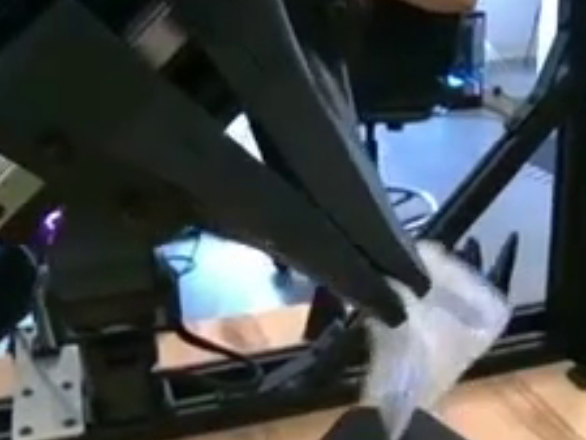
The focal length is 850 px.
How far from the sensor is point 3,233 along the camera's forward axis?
18.7 centimetres

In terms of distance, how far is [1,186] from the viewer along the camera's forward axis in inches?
6.84

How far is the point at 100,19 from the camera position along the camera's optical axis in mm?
156

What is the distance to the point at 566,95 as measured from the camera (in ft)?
1.980

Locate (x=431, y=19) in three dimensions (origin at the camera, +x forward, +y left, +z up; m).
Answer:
(2.408, -0.387, 0.552)

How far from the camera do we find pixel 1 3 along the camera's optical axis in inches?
6.43

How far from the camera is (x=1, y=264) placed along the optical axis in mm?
200

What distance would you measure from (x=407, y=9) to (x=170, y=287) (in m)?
1.958

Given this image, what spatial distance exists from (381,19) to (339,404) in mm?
1916

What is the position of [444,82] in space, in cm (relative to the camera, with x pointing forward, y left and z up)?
(252.3, -44.6, 40.0)

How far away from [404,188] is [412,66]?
0.816m

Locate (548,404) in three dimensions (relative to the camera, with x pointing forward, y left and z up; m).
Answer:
(0.625, -0.194, -0.140)

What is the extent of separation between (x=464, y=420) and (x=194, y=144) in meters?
0.518

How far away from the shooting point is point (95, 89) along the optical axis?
0.481 ft

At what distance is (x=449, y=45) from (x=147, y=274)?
2.022 metres

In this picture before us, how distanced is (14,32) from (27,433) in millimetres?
497

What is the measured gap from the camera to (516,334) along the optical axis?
0.705m

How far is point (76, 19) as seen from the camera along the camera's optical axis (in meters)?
0.146
